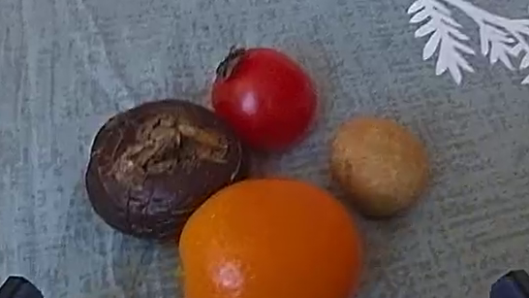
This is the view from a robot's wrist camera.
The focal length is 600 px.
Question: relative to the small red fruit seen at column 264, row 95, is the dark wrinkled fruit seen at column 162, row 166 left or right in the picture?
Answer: Left.

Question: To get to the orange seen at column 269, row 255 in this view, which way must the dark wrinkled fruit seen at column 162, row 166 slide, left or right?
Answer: Right.

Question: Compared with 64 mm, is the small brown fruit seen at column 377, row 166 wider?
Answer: No.

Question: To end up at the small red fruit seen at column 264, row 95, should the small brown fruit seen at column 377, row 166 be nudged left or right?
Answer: Left.

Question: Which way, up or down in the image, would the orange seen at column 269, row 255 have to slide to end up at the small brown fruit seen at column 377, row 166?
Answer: Up.

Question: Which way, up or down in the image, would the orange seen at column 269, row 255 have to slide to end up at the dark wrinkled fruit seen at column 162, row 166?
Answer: Up.

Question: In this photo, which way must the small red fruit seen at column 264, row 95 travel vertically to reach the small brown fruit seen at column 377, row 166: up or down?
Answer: Down.

